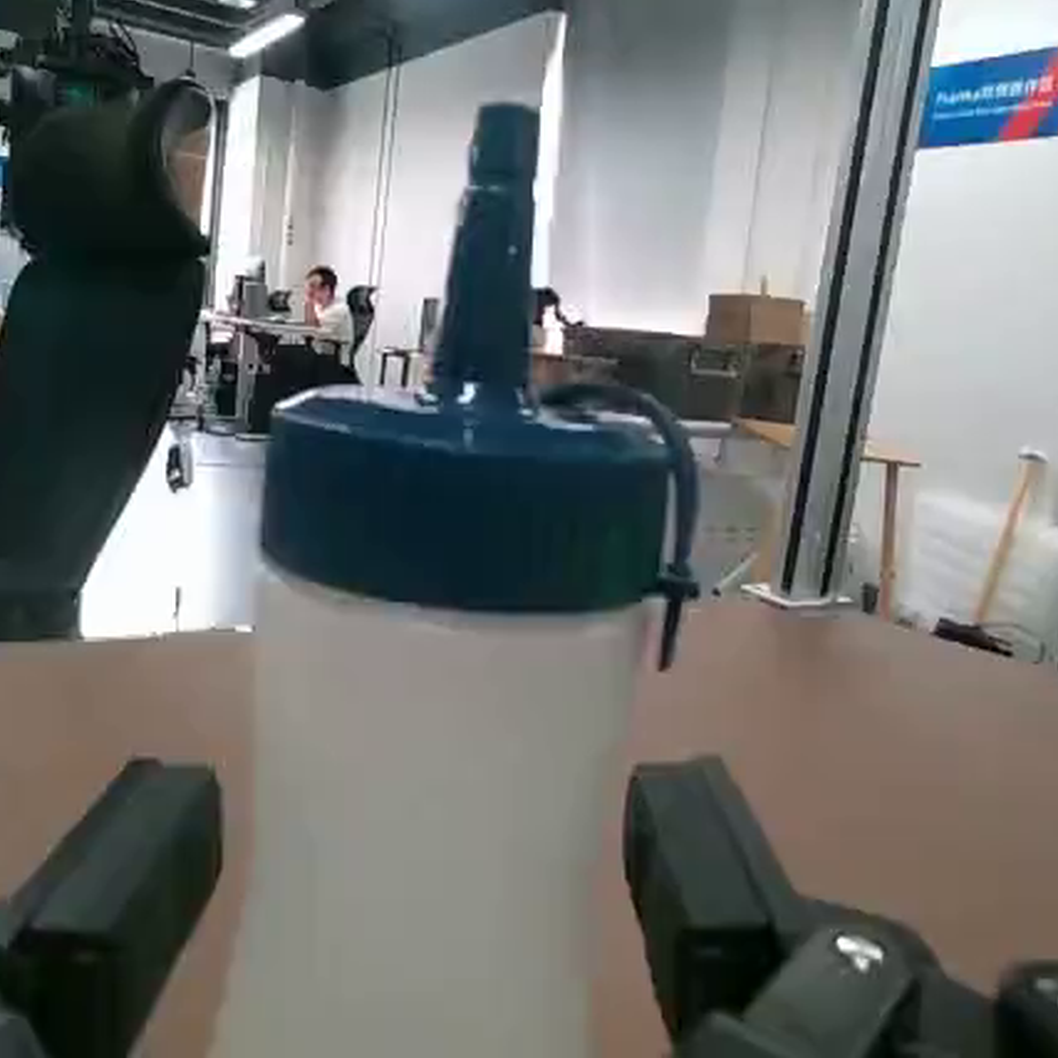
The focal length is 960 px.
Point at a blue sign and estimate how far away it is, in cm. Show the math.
Pixel: (1012, 95)
Opposite edges: (999, 55), (1007, 141)
Apparent size = sqrt((1007 - 999)^2 + (141 - 55)^2) = 86 px
True size ≈ 30.5 cm
Distance from the camera = focal length * true size / apparent size = 960 * 30.5 / 86 = 340.5 cm
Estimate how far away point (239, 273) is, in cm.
610.9
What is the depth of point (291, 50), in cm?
617.0
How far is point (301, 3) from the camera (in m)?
6.034
